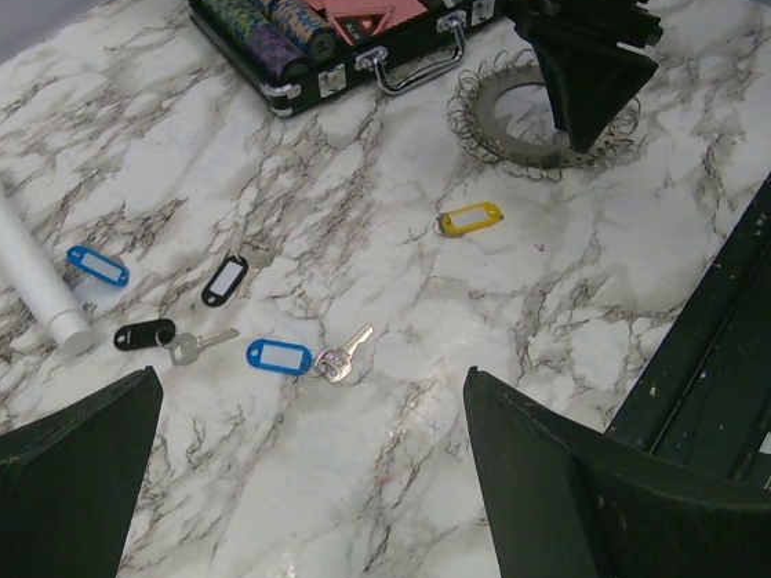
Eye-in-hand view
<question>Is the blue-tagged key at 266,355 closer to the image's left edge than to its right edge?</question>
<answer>Yes.</answer>
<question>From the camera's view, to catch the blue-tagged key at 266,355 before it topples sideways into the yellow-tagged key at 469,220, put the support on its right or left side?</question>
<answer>Right.</answer>
